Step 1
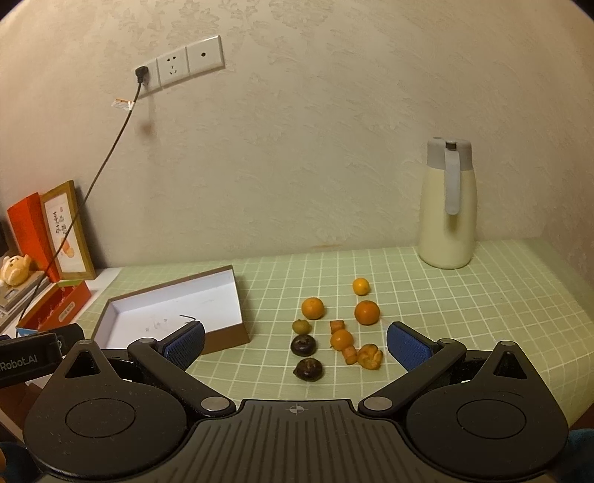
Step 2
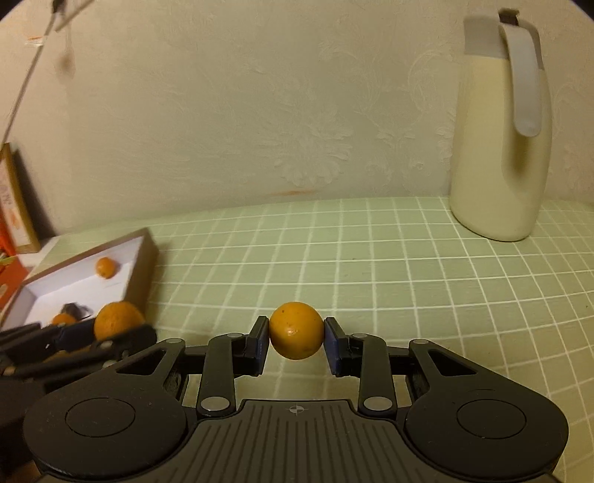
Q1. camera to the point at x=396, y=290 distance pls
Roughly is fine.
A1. 255 millimeters.

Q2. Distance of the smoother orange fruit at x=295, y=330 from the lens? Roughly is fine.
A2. 126 millimeters.

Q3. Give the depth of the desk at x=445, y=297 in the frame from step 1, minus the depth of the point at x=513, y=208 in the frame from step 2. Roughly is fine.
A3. 226 millimeters.

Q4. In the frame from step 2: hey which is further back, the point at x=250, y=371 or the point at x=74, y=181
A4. The point at x=74, y=181.

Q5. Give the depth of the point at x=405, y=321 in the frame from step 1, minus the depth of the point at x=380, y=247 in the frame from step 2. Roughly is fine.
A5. 129 millimeters.

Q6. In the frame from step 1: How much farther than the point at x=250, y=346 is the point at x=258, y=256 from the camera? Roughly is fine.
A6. 297 millimeters.

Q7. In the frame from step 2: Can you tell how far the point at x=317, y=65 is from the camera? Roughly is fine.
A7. 310 millimeters.

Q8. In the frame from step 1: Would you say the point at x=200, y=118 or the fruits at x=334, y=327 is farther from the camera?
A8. The point at x=200, y=118.

